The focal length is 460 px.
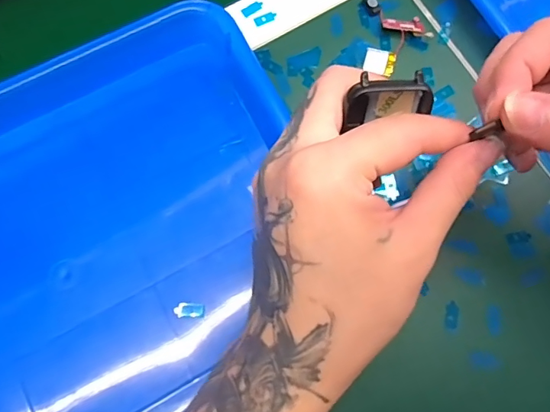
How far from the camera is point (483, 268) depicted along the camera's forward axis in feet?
0.950

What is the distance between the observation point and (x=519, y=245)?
11.33 inches

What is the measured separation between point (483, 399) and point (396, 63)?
0.732ft

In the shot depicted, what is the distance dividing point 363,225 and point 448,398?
18.0cm

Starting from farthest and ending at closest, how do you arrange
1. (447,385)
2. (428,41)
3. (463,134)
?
(428,41), (447,385), (463,134)

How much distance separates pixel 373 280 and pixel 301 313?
1.11 inches

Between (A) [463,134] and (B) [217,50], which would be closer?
(A) [463,134]

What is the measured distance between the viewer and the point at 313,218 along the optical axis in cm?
15.6

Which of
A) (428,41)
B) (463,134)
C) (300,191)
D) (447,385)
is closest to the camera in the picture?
(300,191)

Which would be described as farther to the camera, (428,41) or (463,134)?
(428,41)

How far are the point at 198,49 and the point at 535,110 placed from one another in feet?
0.730

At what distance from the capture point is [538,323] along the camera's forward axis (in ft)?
0.919

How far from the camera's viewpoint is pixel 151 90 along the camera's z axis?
32.3cm

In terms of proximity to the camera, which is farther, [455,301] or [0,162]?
[0,162]

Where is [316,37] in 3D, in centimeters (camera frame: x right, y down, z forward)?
(3.2, -12.4, 32.4)

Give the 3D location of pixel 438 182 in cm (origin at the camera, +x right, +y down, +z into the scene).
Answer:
(6.6, -1.0, 17.8)

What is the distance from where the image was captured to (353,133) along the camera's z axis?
15.8 centimetres

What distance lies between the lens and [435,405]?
0.933 ft

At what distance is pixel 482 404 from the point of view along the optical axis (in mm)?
277

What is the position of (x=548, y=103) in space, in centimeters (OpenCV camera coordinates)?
(10.1, -3.8, 15.8)

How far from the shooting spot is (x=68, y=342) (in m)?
0.314

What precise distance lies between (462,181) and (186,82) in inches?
8.26
